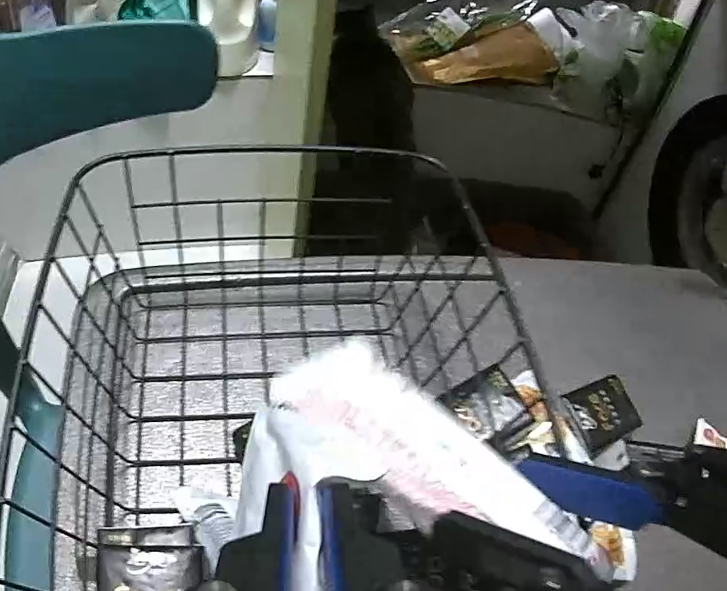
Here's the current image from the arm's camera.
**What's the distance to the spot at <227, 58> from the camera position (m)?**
The spot at <227, 58> sits about 0.699 m away.

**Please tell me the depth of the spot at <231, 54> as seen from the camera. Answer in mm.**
I'd say 695 mm.

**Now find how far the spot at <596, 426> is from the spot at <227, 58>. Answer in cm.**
70.8 cm or so.

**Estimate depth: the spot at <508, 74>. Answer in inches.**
Maybe 32.8 in.

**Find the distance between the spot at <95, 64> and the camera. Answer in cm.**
21.4 cm.

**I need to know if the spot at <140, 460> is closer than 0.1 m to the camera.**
no

